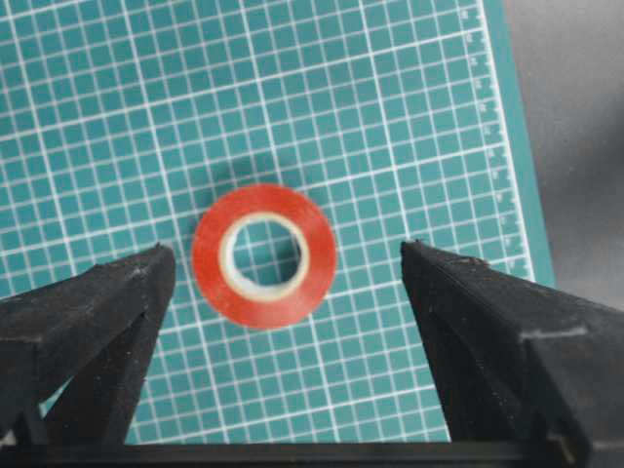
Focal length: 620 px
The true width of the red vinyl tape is 61 millimetres.
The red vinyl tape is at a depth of 266 millimetres.
